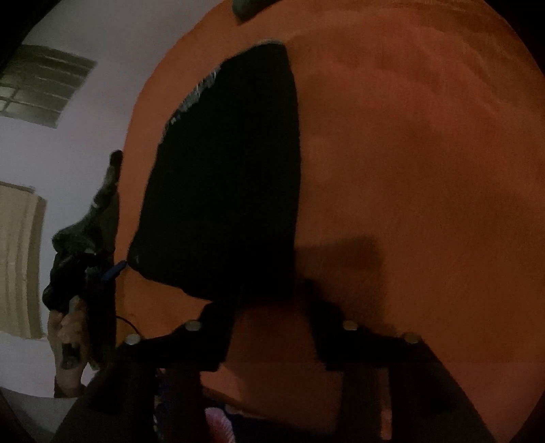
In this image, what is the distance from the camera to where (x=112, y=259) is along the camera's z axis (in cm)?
51.2

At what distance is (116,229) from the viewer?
535 millimetres

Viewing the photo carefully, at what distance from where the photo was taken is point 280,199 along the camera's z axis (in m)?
0.139

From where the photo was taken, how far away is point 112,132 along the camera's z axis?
2.734 ft

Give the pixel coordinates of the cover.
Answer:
(408,170)

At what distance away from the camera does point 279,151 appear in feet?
0.462

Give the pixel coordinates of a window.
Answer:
[44, 91]

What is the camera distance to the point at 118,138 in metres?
0.870

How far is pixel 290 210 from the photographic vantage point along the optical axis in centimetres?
13.9
